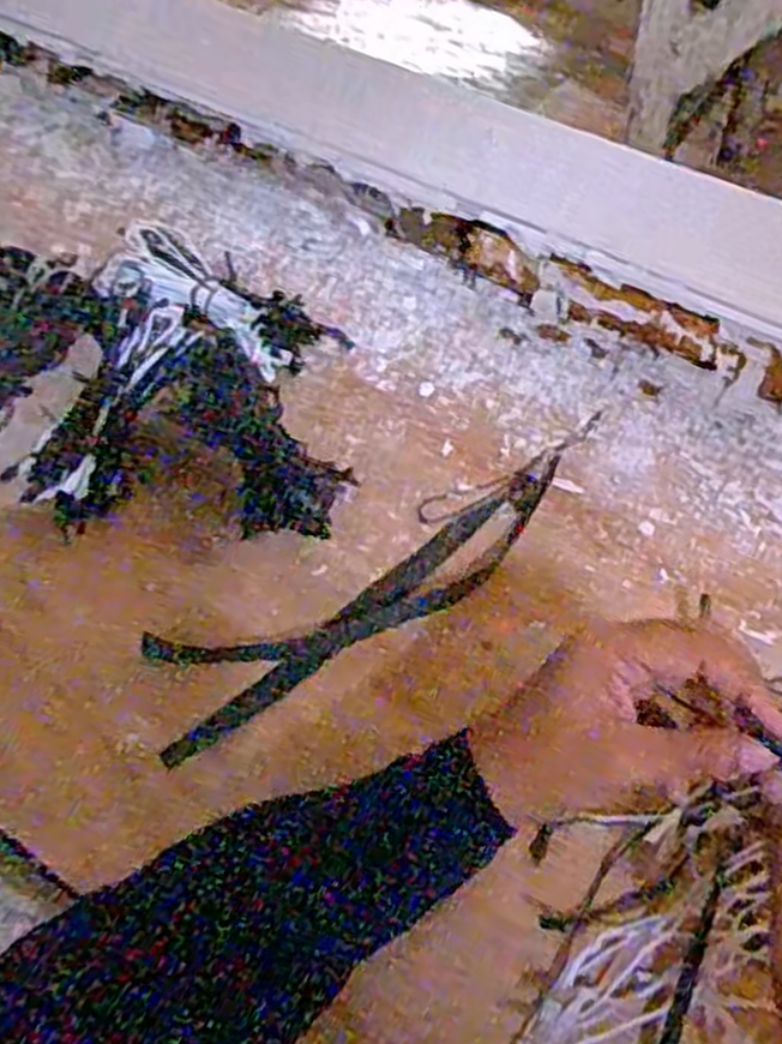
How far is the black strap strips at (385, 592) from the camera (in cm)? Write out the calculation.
Edges: (141, 650), (601, 417)
Real span ~ 28.6 cm
Span in pixels = sqrt((601 - 141)**2 + (650 - 417)**2) = 516 px
Focal length ~ 930 px
Depth = focal length * real span / span in pixels = 930 * 28.6 / 516 = 51.5 cm
